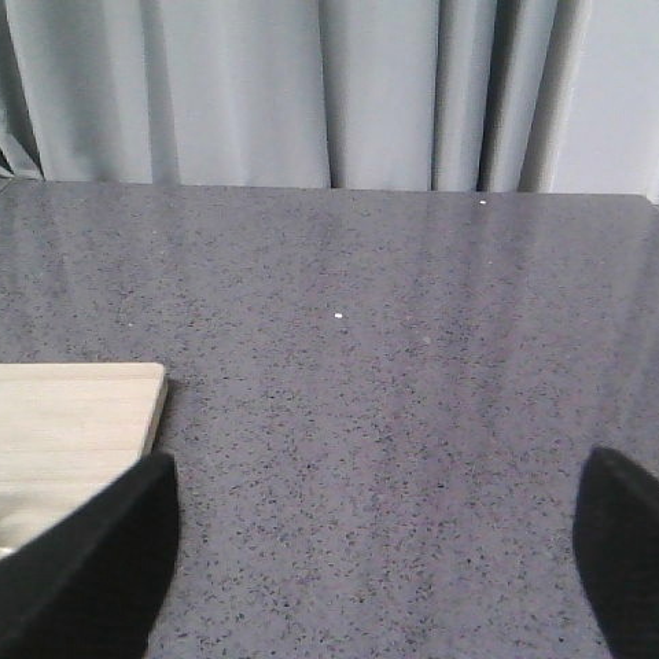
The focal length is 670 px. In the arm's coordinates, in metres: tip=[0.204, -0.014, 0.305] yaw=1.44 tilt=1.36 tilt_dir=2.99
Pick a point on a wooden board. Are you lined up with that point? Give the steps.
Wooden board: pixel (45, 433)
Where the gripper would land if it went straight down: below the picture
Error right in the picture ≈ -0.175 m
Error up in the picture ≈ 0.200 m
Picture right, in the arm's axes = (cos(yaw), sin(yaw)) = (cos(1.44), sin(1.44)) = (0.130, 0.991)
Picture up, in the arm's axes = (-sin(yaw), cos(yaw)) = (-0.991, 0.130)
Move = error right · picture right + error up · picture up = -0.175 · (0.130, 0.991) + 0.200 · (-0.991, 0.130) = (-0.221, -0.147) m
New position = tip + move = (0.204, -0.014) + (-0.221, -0.147) = (-0.017, -0.161) m
Length of the move = √((-0.221)² + (-0.147)²) = 0.265 m
Lined up (within 0.02 m)? 0.265 ≥ 0.02, so no
